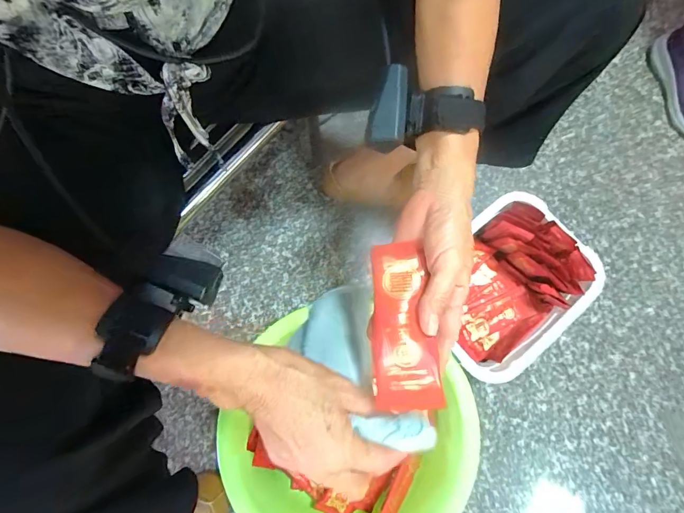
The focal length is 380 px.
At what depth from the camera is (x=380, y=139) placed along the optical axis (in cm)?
32.9

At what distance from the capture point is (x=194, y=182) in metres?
0.453

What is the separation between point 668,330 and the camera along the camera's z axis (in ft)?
2.062

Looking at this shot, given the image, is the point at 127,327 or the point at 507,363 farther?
the point at 507,363

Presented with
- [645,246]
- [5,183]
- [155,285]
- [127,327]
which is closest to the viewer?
[127,327]

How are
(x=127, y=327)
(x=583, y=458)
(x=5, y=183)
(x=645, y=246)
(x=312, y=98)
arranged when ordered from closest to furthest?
(x=127, y=327) < (x=5, y=183) < (x=312, y=98) < (x=583, y=458) < (x=645, y=246)

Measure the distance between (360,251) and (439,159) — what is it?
0.346 metres

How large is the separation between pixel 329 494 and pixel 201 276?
40.9 centimetres

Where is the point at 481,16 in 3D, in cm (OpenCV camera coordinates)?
(10.9, -18.8, 29.9)

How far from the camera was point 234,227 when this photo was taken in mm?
673

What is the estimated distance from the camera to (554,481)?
1.908ft

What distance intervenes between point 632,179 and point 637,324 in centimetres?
25.8

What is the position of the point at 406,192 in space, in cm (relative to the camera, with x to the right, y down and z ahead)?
(11.0, -11.0, 66.1)

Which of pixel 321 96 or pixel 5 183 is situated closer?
pixel 5 183

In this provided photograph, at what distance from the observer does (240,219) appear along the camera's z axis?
0.674m

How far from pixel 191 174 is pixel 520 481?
2.101 feet

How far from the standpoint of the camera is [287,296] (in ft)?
2.113

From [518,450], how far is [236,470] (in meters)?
0.422

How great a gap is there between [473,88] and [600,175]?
52.7 cm

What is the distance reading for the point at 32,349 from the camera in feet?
0.779

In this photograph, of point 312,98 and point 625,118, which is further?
point 625,118

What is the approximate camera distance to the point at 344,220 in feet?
2.144

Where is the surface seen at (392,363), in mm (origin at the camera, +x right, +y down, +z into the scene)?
(38, 80, 288)
